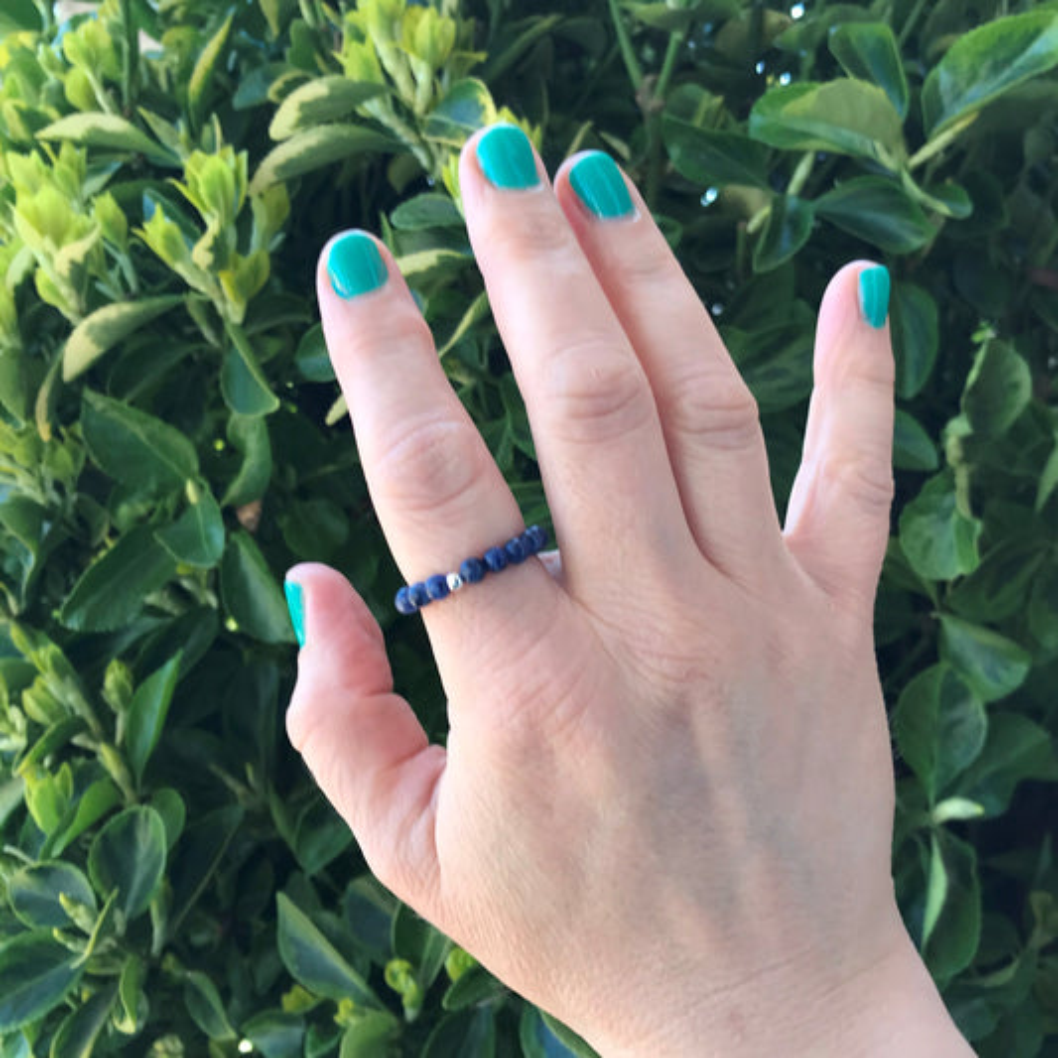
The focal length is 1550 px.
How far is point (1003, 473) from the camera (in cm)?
28.9
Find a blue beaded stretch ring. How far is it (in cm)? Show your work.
Position in the image: (471, 570)
Edge pixels: (397, 606), (546, 534)
Apparent size = sqrt((546 - 397)^2 + (606 - 534)^2) = 165 px
Physical size: about 2.5 cm
Depth = focal length * physical size / apparent size = 1550 * 2.5 / 165 = 23.5 cm
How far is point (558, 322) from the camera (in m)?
0.238
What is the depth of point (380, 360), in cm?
23.8
